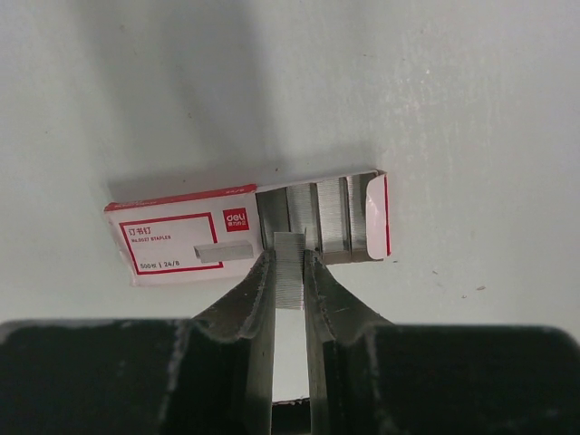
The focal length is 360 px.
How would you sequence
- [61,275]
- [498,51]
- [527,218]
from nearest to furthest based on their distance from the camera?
[498,51]
[527,218]
[61,275]

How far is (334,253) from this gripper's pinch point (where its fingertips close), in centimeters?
2.4

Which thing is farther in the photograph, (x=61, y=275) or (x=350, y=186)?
(x=61, y=275)

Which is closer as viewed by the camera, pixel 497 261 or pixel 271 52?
pixel 271 52

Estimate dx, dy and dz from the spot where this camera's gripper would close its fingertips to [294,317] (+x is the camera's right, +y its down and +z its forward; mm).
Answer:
(2, 32, 29)

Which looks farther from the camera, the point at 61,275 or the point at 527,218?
the point at 61,275

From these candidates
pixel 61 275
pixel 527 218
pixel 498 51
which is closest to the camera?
pixel 498 51

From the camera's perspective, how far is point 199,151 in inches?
5.94

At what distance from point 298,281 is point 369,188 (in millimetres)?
49

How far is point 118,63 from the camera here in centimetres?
14.1

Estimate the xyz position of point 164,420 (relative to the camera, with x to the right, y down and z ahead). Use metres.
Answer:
(-0.011, 0.017, 0.030)

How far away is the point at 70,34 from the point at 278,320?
15.4cm

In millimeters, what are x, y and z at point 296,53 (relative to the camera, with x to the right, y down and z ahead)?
(1, -64, 135)

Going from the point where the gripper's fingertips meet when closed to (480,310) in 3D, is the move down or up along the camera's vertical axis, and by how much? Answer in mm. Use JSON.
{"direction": "down", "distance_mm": 27}

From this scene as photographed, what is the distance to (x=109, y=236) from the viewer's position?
0.169m

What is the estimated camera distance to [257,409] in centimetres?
7.0

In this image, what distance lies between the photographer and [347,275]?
16.8cm

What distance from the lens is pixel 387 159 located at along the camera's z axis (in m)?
0.147

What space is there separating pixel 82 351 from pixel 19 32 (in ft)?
0.537

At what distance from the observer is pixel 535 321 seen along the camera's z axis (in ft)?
0.556

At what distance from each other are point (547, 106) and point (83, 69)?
0.605ft

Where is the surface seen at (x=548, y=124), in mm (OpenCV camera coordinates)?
(100, -38, 138)

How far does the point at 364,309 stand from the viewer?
0.283 feet

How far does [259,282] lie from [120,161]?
93mm

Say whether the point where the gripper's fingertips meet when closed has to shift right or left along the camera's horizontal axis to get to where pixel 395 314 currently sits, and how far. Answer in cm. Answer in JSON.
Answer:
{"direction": "right", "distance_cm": 5.1}

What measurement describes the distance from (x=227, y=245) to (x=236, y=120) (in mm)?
55

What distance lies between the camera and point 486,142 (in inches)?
5.59
